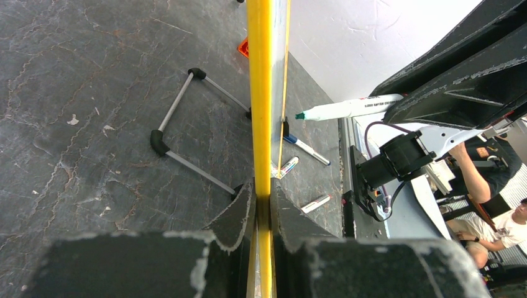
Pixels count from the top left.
1. Suppose a leash fixed at the camera lets a toy go as far as the yellow strip at pixel (x=262, y=27) at most. Could the toy get to the white marker at pixel (x=319, y=202)?
no
2. Relative to the gripper in the camera image, which side does the white marker at pixel (x=319, y=202) occupy, left or right?
right
